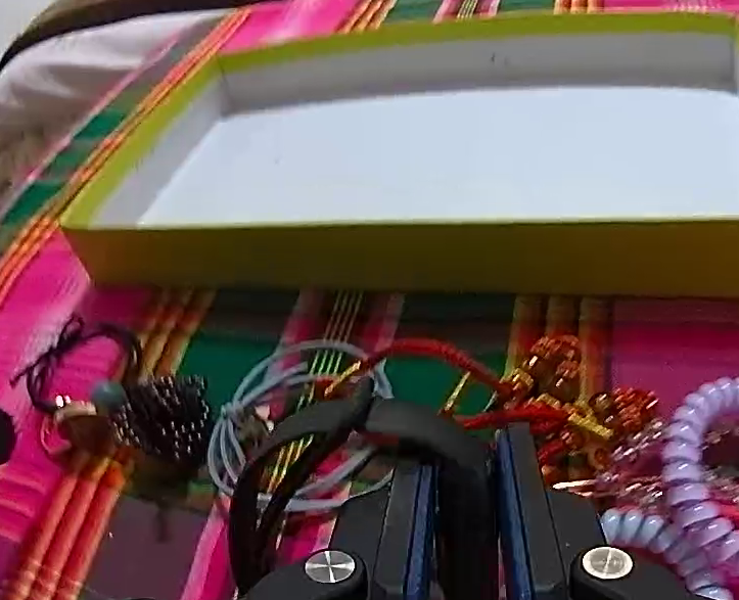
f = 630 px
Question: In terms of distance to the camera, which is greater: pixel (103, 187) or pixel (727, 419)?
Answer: pixel (103, 187)

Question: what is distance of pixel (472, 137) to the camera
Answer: 0.261 metres

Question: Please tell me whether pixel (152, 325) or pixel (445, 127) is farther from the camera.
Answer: pixel (445, 127)

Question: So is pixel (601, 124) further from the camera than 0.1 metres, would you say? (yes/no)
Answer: yes

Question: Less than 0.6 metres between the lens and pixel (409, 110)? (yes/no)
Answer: yes

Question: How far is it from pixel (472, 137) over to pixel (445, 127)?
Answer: 0.017 metres

